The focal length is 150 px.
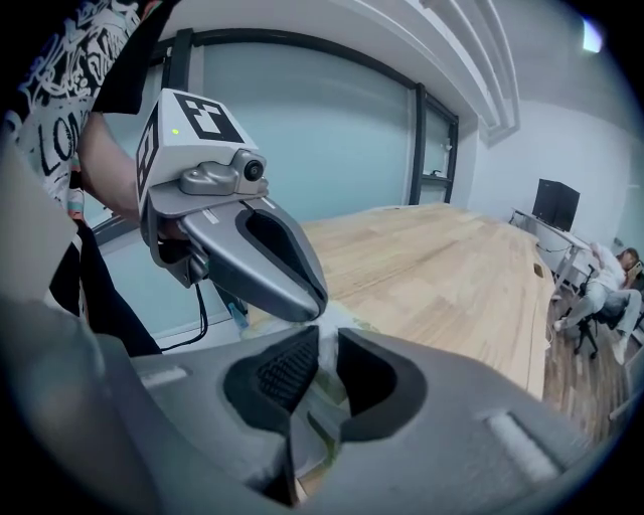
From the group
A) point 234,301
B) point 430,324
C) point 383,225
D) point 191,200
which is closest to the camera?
point 191,200

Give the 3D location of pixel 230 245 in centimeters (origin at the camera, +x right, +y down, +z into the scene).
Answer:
(-5.6, -0.5, 8.1)

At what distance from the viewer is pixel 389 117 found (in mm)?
916

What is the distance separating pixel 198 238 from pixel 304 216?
3.113 ft

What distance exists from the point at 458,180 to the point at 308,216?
2.050 m

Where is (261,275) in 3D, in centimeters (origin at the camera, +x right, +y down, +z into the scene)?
(-3.7, 1.2, 8.3)

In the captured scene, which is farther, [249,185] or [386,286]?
[386,286]

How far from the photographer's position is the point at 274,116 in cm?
63.3

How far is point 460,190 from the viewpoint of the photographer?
152.8 centimetres

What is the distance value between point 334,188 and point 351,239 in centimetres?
70.4

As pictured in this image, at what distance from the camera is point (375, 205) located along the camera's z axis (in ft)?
4.070

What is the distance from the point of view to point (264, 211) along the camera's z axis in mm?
123

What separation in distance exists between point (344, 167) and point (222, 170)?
1.038 metres

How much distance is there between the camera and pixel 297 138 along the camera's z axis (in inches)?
29.33

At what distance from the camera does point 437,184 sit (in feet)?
5.131

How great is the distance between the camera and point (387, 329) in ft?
0.590

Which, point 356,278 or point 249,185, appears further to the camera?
point 356,278
